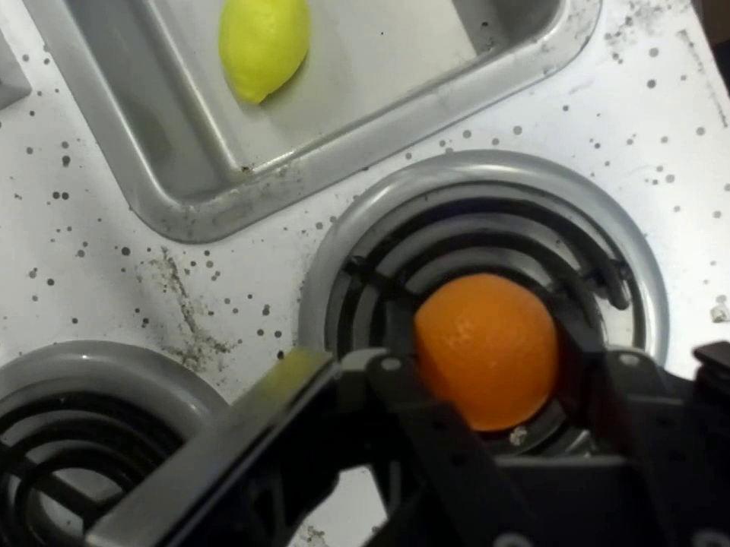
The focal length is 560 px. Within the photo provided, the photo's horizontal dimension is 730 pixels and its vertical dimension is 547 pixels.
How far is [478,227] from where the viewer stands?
0.682 feet

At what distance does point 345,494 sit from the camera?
0.24 metres

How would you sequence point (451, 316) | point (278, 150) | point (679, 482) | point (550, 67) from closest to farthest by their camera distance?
point (679, 482), point (451, 316), point (550, 67), point (278, 150)

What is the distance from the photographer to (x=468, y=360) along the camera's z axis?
0.14 metres

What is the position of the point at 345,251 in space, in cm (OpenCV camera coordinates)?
(-0.7, -0.9, 21.6)

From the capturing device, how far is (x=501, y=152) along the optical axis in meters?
0.21

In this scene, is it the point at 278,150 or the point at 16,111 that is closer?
the point at 16,111

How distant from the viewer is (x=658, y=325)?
0.21 meters

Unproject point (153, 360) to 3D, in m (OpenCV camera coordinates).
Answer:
(-0.086, 0.035, 0.230)

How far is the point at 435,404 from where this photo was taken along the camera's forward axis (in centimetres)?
10.2

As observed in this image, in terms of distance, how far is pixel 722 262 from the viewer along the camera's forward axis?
21.1 cm

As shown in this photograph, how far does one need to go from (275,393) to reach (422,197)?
11.7 cm

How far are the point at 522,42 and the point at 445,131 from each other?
4.2cm

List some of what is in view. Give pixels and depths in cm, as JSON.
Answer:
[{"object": "sink", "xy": [389, 142], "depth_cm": 21.3}]

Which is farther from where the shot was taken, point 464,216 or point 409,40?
point 409,40

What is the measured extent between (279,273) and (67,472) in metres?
0.12

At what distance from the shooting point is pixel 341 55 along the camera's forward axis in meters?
0.26

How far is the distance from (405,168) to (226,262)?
0.08 metres
